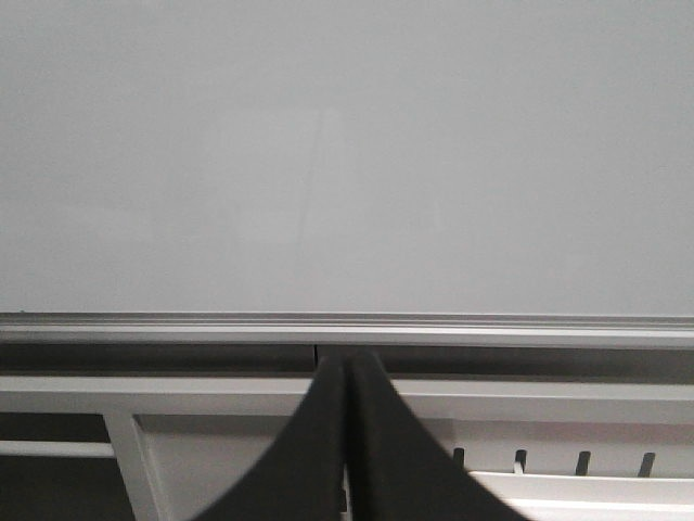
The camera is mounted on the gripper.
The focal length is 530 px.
depth of the spot at 431,308 (cm): 30.2
estimated depth of the spot at 345,453 (cm): 8.5
greater camera distance (the spot at 499,314, the spot at 127,461): spot at 127,461
the spot at 100,290 depth value (cm): 30.9
